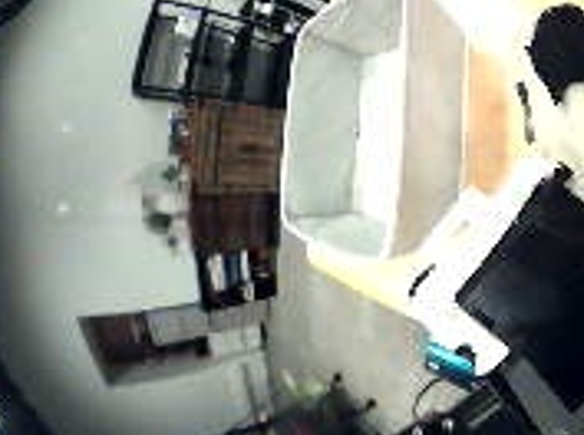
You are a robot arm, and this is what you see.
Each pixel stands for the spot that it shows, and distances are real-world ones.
As the crow flies, point (268, 304) to point (328, 232) is 308.3 centimetres.
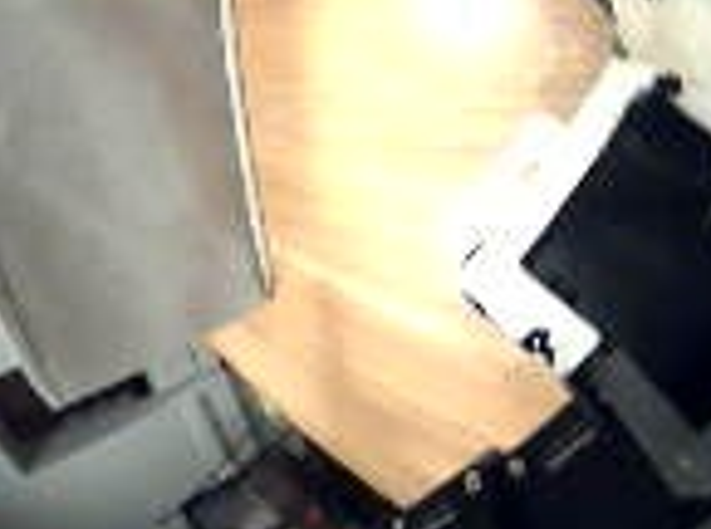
As the crow flies, point (174, 423) to point (76, 286) is 390.8 centimetres.
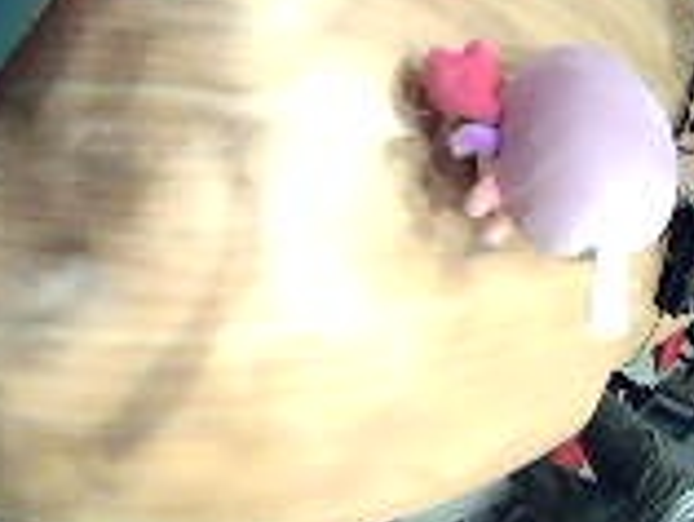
As the crow flies, point (404, 338) to point (329, 72) is 14.5 centimetres.
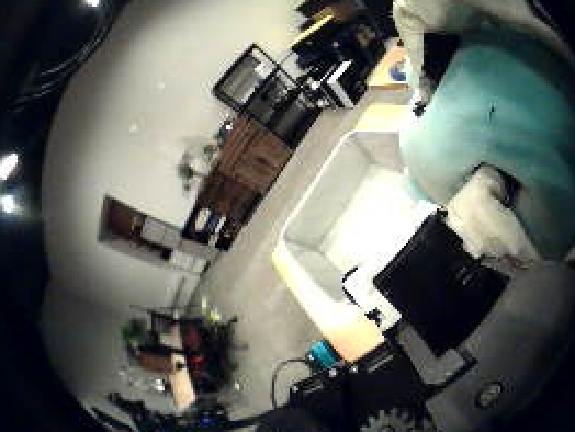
As the crow flies, point (382, 209) to point (192, 281) is 392.1 centimetres.
